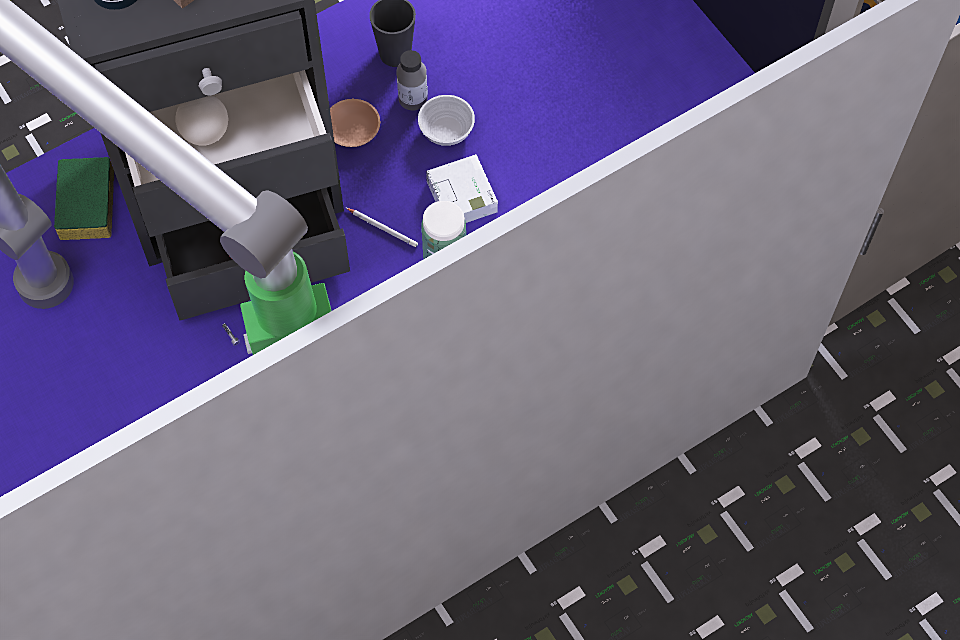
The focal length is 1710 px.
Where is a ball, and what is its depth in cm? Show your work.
Location: (202, 120)
Opposite edges: (196, 99), (208, 144)
Span in the image = √((208 - 196)² + (144 - 99)²) = 47 px
True span ≈ 5.9 cm
Depth = focal length × true span / span in the image = 1710 × 5.9 / 47 = 214.7 cm
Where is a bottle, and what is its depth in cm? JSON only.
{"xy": [412, 81], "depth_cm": 247.9}
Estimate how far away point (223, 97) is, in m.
2.24
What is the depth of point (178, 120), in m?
2.17
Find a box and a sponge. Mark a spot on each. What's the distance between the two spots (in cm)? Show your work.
Box: pixel (464, 187), depth ≈ 245.1 cm
Sponge: pixel (84, 198), depth ≈ 243.5 cm
Offset in the image plane ≈ 54.0 cm
Depth offset = 245.1 - 243.5 = 1.6 cm
Distance = √(offset in the image plane² + depth offset²) = √(54.0² + 1.6²) = 54.0 cm
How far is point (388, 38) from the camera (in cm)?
249.9
